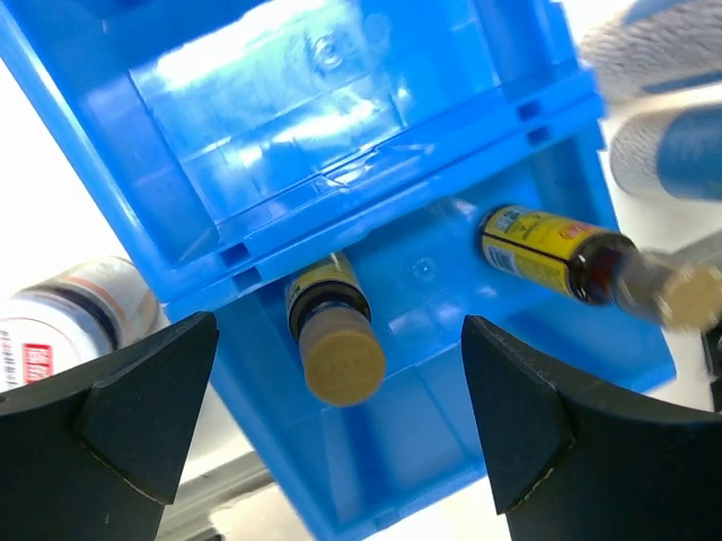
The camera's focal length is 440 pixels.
Q1. What's the distance from my viewpoint to the spot at <218, 209>? No need to be exact.
A1. roughly 28cm

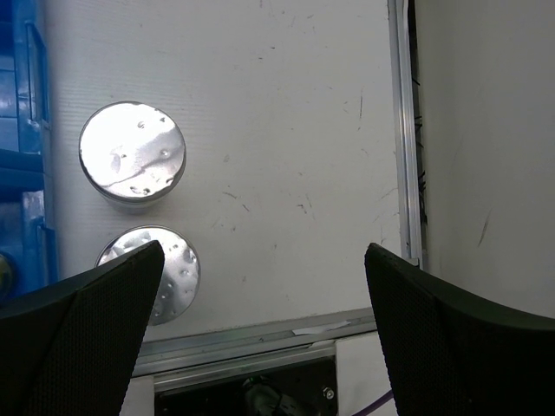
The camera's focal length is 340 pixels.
Q2. What's the distance from my viewpoint to the spot at <313, 209>? No need to be exact.
A2. roughly 40cm

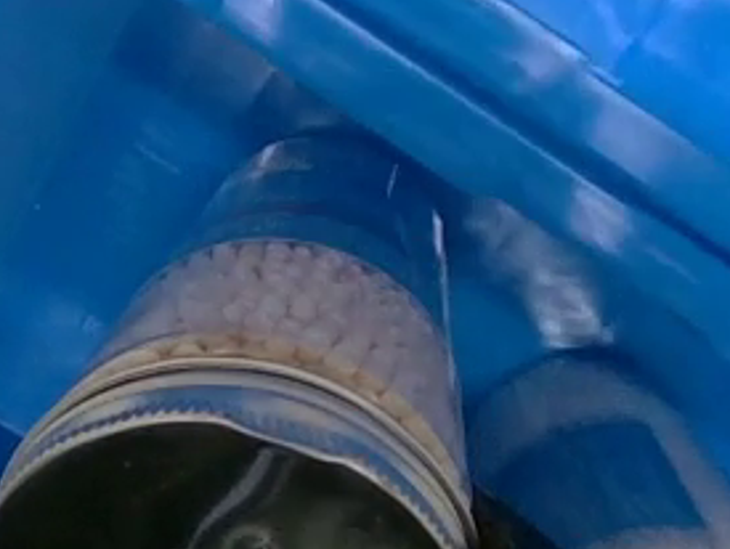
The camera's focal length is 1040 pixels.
Q3. What's the distance from my viewpoint to the spot at <460, 534>? No need to be exact.
A3. roughly 11cm

